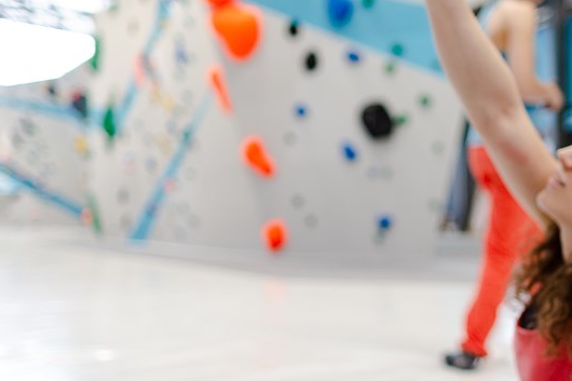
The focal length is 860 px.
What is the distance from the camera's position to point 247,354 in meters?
3.14

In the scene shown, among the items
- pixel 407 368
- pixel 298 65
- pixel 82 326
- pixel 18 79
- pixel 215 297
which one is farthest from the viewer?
pixel 18 79

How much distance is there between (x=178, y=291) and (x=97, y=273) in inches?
55.6

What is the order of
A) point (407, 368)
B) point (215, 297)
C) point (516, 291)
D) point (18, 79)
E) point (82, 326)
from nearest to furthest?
point (516, 291) → point (407, 368) → point (82, 326) → point (215, 297) → point (18, 79)

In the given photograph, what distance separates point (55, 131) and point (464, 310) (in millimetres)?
12549

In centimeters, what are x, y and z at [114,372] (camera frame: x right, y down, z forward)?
(-54, 59, 291)

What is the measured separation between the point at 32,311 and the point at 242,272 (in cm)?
180

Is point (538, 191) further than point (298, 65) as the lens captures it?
No

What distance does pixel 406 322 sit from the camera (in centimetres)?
374

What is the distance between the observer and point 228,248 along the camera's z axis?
699 centimetres

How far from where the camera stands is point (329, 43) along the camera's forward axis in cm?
589

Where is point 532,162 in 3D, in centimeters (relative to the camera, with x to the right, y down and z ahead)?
(40, -5, 137)

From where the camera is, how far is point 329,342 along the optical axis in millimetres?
3315

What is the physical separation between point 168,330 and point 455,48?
8.21 ft

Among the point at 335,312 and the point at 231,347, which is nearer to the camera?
the point at 231,347

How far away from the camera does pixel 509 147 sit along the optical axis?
139cm

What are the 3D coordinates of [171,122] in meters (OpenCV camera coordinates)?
(-0.99, -0.60, 7.82)

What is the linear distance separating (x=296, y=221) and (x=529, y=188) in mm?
4832

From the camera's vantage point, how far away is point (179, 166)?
25.2ft

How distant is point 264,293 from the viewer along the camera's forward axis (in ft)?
15.8

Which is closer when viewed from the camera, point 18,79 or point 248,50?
point 248,50

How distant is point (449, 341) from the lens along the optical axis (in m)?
3.29

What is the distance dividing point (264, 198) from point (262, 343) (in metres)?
3.11
